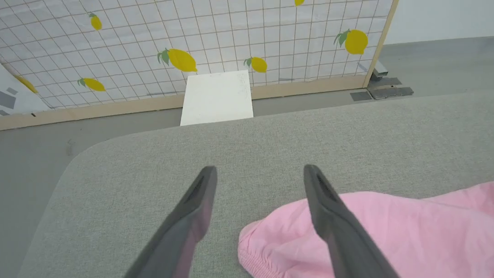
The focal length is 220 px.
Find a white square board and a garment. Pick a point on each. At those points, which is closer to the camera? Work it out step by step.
White square board: at (217, 97), depth ≈ 71.9 cm
Garment: at (416, 246), depth ≈ 18.2 cm
Depths: 18.2 < 71.9
Closer to the camera: garment
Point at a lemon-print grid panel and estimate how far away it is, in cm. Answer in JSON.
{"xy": [179, 46], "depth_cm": 70.3}
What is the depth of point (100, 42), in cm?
66.6
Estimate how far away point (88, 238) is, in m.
0.253
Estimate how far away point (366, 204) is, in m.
0.206
